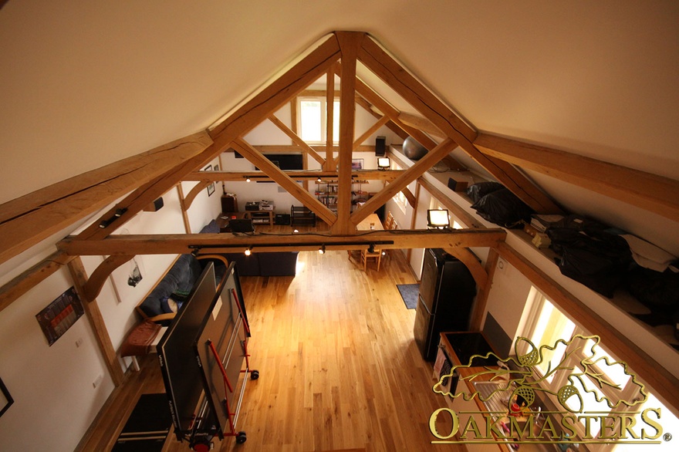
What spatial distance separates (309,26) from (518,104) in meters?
1.52

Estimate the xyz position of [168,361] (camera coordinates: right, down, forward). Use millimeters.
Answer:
(-1373, 1088, 2453)

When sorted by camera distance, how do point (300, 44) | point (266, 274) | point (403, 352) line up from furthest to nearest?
1. point (266, 274)
2. point (403, 352)
3. point (300, 44)

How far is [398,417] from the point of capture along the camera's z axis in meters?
3.94

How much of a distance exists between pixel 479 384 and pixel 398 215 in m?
5.54

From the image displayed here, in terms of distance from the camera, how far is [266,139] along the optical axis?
9328 mm

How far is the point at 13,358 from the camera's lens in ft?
9.29

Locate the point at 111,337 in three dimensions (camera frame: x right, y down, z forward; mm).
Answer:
(-3132, 1531, 4195)

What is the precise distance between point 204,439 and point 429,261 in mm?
3415

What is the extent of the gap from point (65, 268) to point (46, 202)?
3087 millimetres

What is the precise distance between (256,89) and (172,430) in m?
3.90

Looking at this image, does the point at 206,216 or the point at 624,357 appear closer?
the point at 624,357

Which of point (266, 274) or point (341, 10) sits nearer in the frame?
point (341, 10)

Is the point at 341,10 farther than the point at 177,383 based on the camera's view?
No

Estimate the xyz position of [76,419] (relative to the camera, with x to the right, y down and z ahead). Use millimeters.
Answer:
(-3019, 2221, 3510)

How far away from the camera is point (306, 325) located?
18.1ft

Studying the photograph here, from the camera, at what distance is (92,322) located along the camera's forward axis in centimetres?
384

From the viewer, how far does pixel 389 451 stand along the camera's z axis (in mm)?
3559

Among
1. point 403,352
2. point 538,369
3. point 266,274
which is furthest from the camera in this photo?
point 266,274

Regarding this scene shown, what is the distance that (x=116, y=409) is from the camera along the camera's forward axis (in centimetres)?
396

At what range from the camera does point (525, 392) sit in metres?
1.39

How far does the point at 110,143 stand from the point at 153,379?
418cm

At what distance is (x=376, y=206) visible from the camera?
3.47 metres
